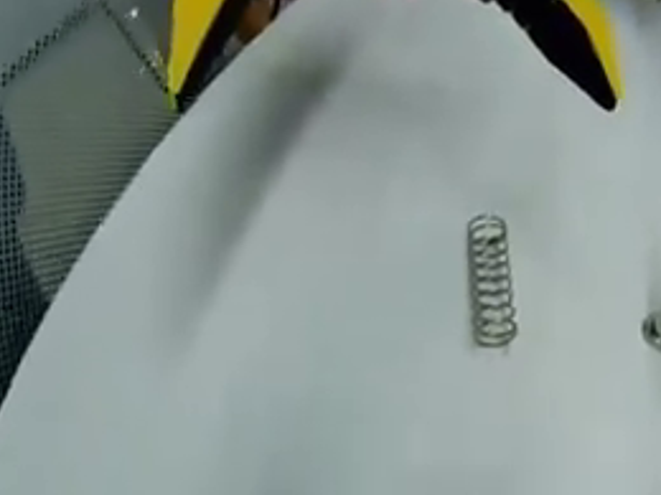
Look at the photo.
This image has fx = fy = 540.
Q1. What depth would a depth sensor at the camera report for the spot at [194, 265]? Reply in plain English.
A1. About 209 mm from the camera.

Q2. What's the straight distance from the spot at [169, 275] over to the spot at [199, 310]? Reply in plain English.
A2. Somewhere around 23 mm.

Q3. Out of the spot at [629, 237] and the spot at [481, 402], which is closer in? Reply in plain English.
A3. The spot at [481, 402], I think.

Q4. Is the spot at [169, 275] less than 90 mm from the camera?
A4. no

Q5. From the camera's point of view, is the spot at [199, 310] more than 100 mm away?
A5. yes

Q6. Checking: how far is the spot at [486, 354] from the spot at [245, 351]? Reply in plain English.
A6. roughly 84 mm

